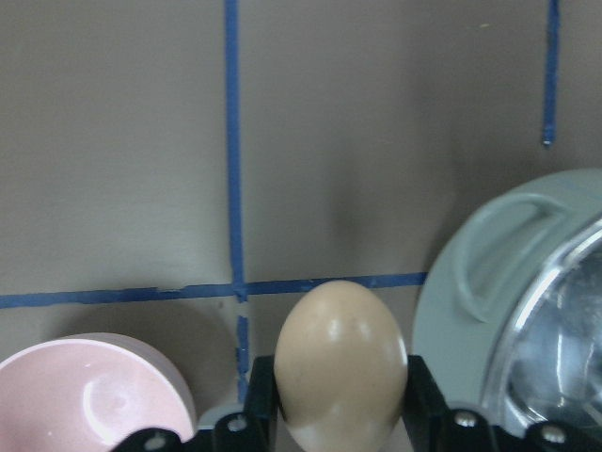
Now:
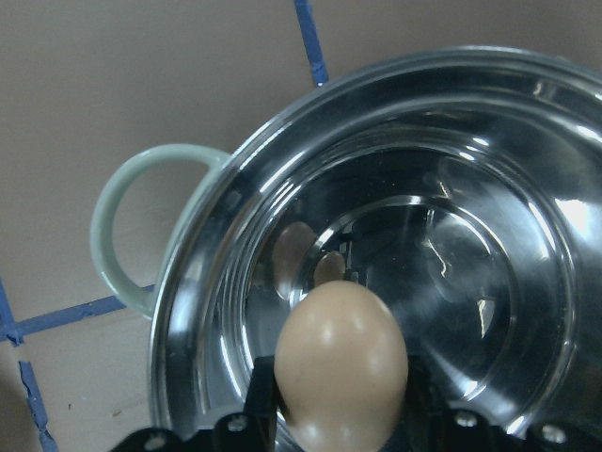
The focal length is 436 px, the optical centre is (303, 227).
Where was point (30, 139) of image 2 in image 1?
[299, 132]
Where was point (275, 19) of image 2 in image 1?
[525, 80]
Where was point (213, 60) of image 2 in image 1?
[467, 102]
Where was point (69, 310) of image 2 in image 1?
[293, 282]
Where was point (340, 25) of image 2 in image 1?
[576, 99]
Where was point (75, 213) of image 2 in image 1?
[320, 202]
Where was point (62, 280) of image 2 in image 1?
[294, 255]
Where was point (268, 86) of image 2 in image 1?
[505, 134]
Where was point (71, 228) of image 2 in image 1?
[312, 214]
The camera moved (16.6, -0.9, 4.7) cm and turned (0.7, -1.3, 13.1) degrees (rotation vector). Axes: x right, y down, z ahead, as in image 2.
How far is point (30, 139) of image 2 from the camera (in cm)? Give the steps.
In image 1: (299, 132)
Lens distortion: small
With the camera's turn undone = (299, 132) rotated by (-0.7, 1.3, -13.1) degrees = (288, 140)
Parallax in x = 288 - 30 = 258 px
Pixels from centre = 288 - 303 = -15 px
Depth = (focal length * move right - pixels from centre * move ahead) / parallax = (436 * 16.6 - (-15) * 4.7) / 258 = (7237.6 - (-70.5)) / 258 = 7308.1 / 258 = 28.3 cm
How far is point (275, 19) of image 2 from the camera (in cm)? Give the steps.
In image 1: (525, 80)
Lens distortion: small
With the camera's turn undone = (525, 80) rotated by (-0.7, 1.3, -13.1) degrees = (497, 36)
Parallax in x = 497 - 275 = 222 px
Pixels from centre = 497 - 303 = 194 px
Depth = (focal length * move right - pixels from centre * move ahead) / parallax = (436 * 16.6 - 194 * 4.7) / 222 = (7237.6 - 911.8) / 222 = 6325.8 / 222 = 28.5 cm
